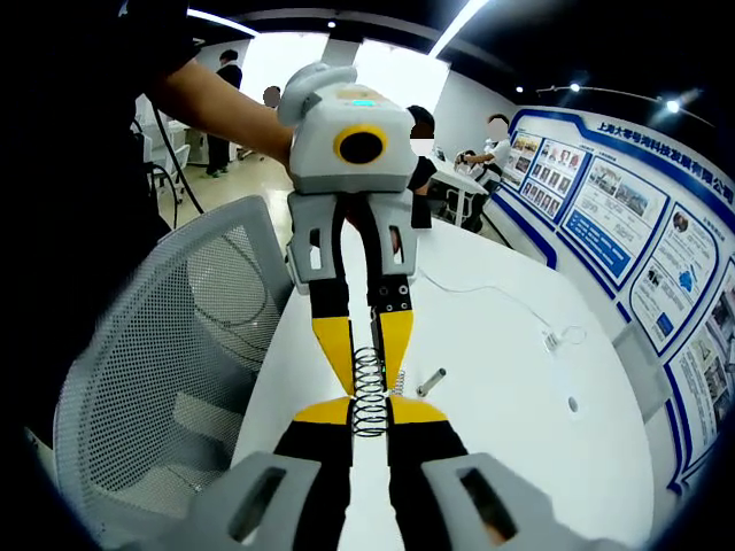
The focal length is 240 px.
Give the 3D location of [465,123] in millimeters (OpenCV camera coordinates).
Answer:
(1745, -2989, 3531)

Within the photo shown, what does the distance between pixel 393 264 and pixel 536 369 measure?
45.6 centimetres

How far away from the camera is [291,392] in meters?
0.256

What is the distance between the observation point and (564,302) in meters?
0.701

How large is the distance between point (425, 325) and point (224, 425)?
0.358 metres

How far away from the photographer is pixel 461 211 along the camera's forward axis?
7.094 feet

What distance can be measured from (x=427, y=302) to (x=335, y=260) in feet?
1.131

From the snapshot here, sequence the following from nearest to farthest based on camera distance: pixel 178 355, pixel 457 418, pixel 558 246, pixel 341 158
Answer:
pixel 341 158 → pixel 178 355 → pixel 457 418 → pixel 558 246

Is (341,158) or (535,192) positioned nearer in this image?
(341,158)

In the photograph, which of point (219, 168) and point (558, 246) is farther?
point (219, 168)

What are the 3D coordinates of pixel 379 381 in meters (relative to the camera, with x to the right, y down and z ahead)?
(0.005, 0.059, 0.139)

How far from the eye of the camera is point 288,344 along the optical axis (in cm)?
30.5

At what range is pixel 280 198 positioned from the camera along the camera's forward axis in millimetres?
2356

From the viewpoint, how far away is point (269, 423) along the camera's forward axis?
0.715ft

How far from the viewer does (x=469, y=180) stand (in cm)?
212.5

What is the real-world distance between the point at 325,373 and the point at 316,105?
283 mm

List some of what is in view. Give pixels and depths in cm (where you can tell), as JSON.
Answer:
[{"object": "pin", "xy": [431, 382], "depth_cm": 28.2}, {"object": "spring", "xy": [368, 394]}, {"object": "grey mesh chair", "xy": [173, 346]}]

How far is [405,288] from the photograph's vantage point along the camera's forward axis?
0.146m
